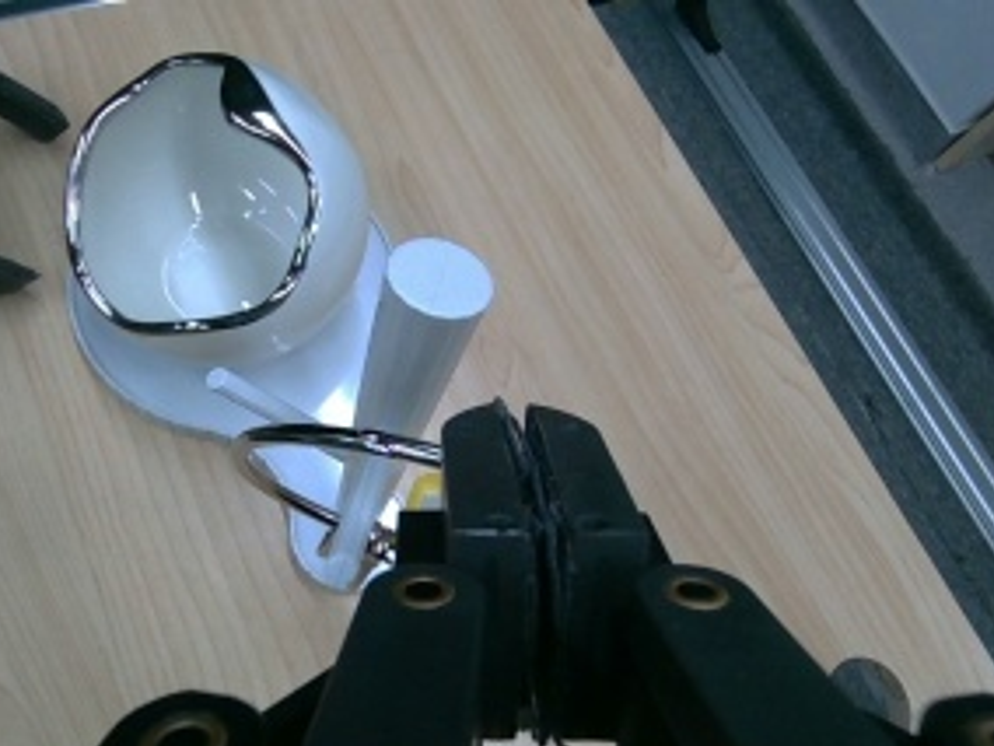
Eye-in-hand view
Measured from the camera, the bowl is 0.383 m away.
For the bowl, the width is 0.130 m.
